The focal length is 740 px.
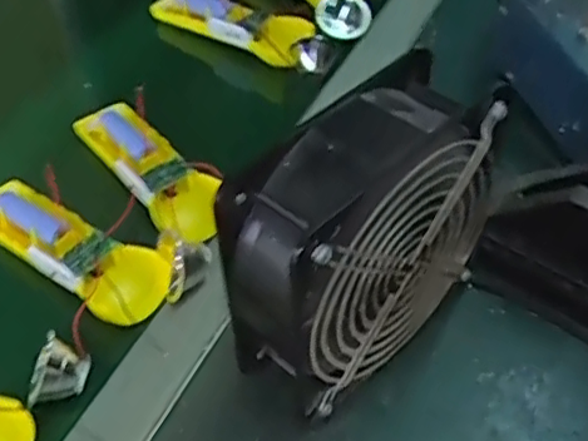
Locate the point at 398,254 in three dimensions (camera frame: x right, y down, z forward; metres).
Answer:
(0.048, 0.016, 0.342)

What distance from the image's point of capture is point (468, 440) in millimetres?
383

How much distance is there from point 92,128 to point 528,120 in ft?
0.957

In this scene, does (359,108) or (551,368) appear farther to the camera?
(551,368)

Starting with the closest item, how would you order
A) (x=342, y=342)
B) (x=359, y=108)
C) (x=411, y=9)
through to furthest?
(x=359, y=108)
(x=342, y=342)
(x=411, y=9)

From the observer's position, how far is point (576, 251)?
1.327 feet

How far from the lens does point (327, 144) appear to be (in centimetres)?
31.2

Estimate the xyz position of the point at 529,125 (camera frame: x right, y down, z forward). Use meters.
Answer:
(0.150, -0.060, 0.476)

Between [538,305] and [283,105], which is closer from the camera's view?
[538,305]

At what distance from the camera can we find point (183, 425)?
1.259 feet

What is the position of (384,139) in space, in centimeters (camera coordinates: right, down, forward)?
(3.8, -3.4, 31.1)

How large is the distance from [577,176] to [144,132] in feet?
0.901

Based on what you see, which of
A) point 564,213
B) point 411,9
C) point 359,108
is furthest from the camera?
point 411,9

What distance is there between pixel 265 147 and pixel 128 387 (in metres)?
0.276

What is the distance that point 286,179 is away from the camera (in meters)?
0.315

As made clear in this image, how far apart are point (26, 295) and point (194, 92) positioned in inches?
8.63

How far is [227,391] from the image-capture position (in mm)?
392

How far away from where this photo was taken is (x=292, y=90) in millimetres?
550

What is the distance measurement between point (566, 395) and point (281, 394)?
149mm

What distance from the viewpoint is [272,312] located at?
1.122ft

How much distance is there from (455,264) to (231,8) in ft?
0.899

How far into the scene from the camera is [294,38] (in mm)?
533

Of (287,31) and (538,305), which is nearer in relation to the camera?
(538,305)
